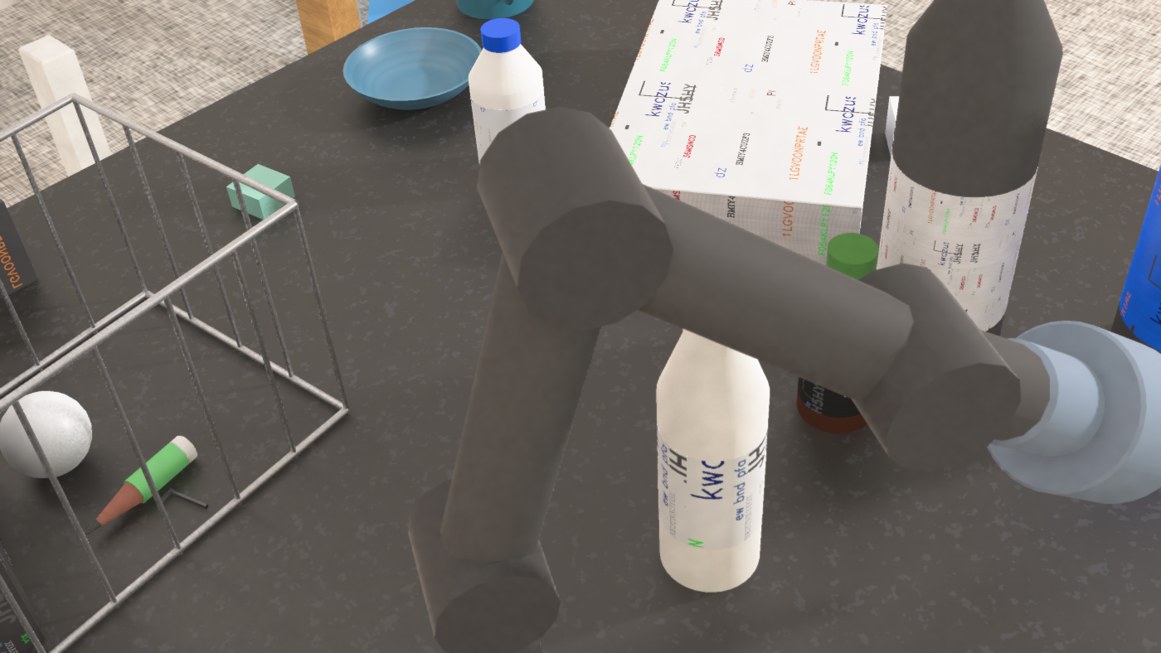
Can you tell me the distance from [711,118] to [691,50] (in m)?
0.106

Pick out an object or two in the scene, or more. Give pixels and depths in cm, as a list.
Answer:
- marker [137,483]: 82.2 cm
- ball [52,431]: 82.0 cm

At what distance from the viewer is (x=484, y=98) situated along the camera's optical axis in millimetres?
1003

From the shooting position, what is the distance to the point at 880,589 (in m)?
0.753

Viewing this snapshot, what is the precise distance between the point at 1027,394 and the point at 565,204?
0.748 feet

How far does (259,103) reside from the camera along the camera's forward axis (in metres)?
1.184

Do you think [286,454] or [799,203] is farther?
[799,203]

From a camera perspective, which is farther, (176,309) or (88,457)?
(176,309)

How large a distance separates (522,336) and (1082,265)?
61.2cm

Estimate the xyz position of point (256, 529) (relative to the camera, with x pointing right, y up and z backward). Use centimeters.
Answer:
(-20.3, -12.8, -81.2)

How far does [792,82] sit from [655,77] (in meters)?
0.112

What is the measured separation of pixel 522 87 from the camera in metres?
0.998

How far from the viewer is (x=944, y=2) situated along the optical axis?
729mm

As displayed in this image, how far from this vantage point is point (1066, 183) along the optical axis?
3.379ft

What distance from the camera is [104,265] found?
3.344ft

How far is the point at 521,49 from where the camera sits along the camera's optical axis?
999 millimetres

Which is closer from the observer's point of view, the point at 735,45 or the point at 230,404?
the point at 230,404

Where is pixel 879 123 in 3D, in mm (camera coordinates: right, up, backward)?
(256, 174, -1106)
